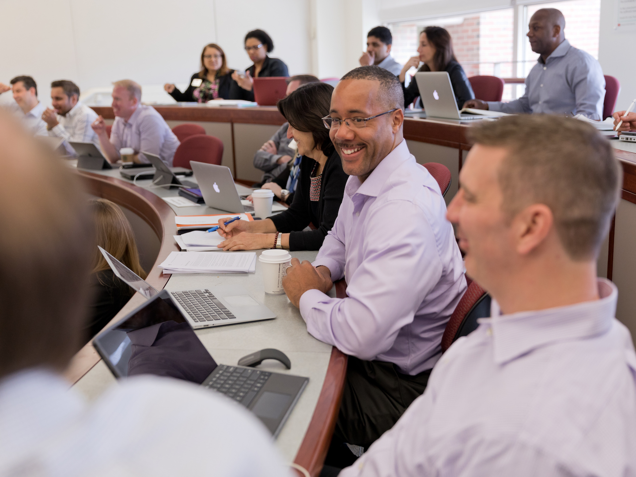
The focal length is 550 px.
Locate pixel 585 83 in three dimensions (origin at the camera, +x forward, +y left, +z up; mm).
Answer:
(3755, -1828, 1057)

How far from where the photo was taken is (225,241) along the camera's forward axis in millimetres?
2040

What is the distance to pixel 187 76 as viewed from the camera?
7.92m

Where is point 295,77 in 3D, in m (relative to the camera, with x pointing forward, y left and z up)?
(4.02, 0.16, 1.18)

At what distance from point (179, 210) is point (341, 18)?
6.61 meters

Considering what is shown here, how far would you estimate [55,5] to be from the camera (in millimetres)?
7009

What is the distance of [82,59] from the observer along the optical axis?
23.7 feet

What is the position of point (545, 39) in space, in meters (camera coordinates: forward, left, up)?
(3.94, -1.63, 1.42)

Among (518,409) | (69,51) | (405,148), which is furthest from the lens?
(69,51)

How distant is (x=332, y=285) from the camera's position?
170 cm

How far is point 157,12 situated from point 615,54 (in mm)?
5698

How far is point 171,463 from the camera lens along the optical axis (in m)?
0.43

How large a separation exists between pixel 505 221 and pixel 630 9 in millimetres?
5366

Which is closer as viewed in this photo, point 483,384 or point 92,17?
point 483,384

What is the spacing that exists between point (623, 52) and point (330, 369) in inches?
208

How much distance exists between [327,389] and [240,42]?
788 cm

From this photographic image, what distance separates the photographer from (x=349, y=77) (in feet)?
5.73

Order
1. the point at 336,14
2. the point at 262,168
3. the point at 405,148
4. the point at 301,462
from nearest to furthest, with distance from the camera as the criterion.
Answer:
the point at 301,462 < the point at 405,148 < the point at 262,168 < the point at 336,14

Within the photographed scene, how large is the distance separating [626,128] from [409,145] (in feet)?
4.67

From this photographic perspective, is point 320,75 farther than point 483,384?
Yes

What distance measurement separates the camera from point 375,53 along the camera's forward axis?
5.29 metres

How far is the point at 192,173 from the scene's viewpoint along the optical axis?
3.66 meters

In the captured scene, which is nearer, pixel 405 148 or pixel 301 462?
pixel 301 462
